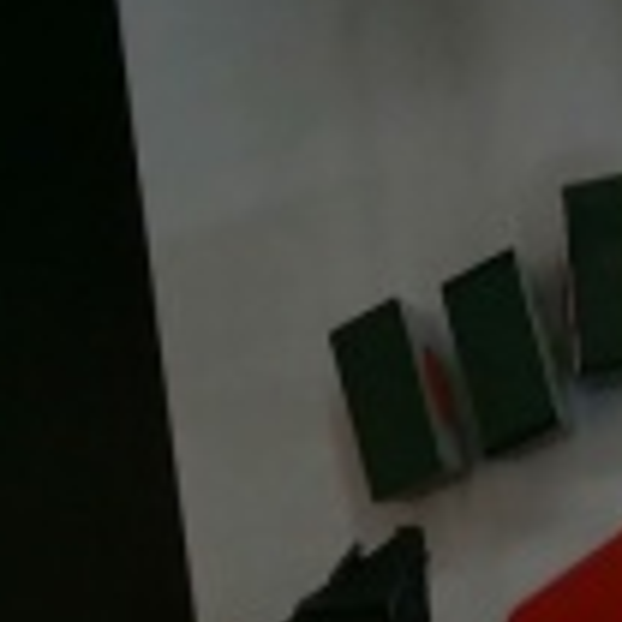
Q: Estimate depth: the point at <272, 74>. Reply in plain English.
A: Relative to the camera, the point at <272, 74> sits at a depth of 0.29 meters.
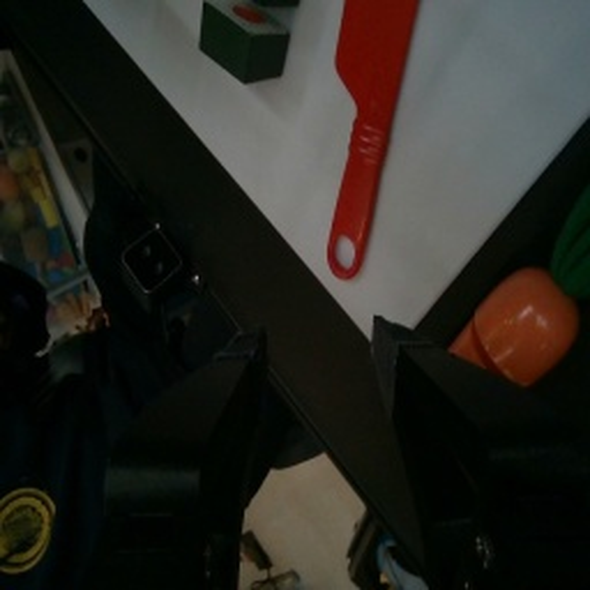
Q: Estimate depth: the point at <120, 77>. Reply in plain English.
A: Relative to the camera, the point at <120, 77> sits at a depth of 0.31 meters.
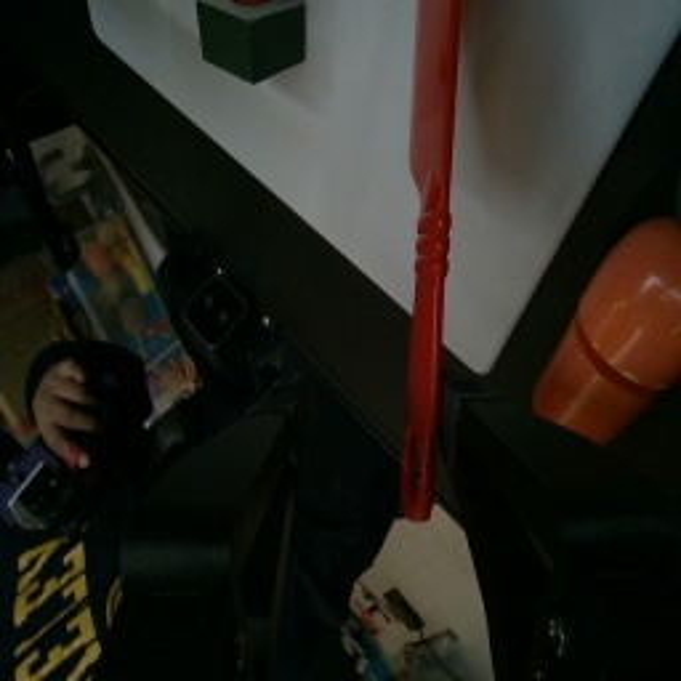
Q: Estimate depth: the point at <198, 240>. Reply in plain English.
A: Relative to the camera, the point at <198, 240> sits at a depth of 0.36 meters.
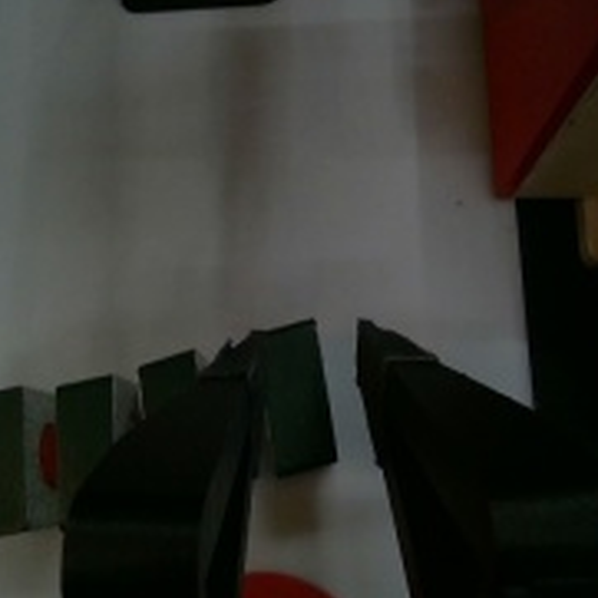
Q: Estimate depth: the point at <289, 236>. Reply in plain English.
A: Relative to the camera, the point at <289, 236> sits at a depth of 0.21 meters.
